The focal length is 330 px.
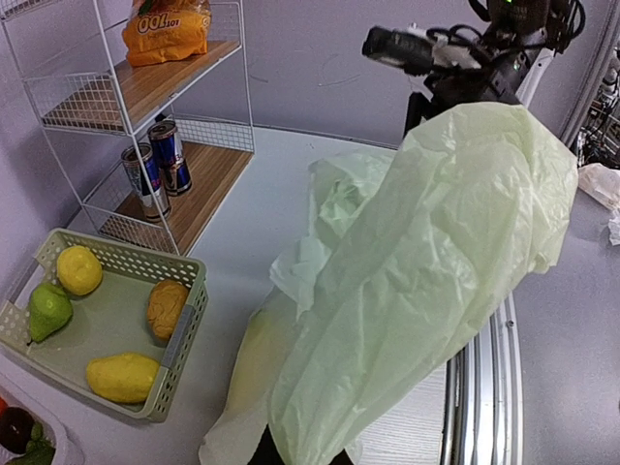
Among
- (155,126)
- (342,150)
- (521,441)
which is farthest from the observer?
(342,150)

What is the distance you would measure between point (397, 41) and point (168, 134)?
0.403 meters

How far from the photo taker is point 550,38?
0.688 ft

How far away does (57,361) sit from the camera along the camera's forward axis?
366mm

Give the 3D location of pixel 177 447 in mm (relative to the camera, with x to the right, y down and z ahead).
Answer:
(-147, 262, 316)

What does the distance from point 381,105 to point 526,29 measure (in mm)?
511

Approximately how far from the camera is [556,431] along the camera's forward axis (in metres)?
0.298

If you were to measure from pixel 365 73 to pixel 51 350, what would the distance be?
2.561ft

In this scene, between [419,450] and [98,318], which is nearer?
[419,450]

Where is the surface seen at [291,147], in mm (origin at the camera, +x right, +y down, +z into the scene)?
(-22, -174, 708)

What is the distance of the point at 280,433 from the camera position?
0.065m

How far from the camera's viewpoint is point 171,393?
349 mm

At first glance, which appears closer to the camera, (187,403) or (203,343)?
(187,403)

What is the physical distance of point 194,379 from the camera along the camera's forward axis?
0.378 metres

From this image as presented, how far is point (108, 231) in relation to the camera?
0.531 metres

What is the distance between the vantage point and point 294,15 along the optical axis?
589 millimetres

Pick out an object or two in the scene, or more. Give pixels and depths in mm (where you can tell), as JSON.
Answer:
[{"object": "green basket", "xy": [185, 321], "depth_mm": 347}, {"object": "bag", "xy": [426, 252]}]

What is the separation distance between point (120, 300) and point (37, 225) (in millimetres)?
263
